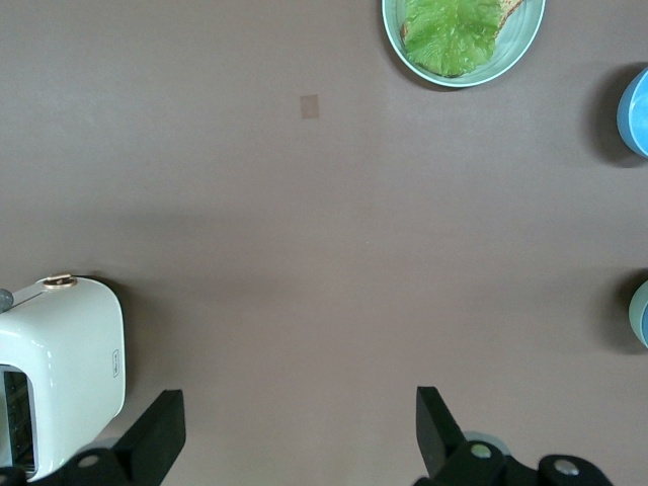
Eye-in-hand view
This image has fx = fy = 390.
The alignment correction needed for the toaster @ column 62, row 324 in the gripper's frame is 30.5 centimeters to the left and 5.6 centimeters down.
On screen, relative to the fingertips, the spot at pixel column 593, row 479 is lower.
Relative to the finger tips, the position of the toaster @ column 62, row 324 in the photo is higher.
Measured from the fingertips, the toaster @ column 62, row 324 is 42.8 centimeters away.
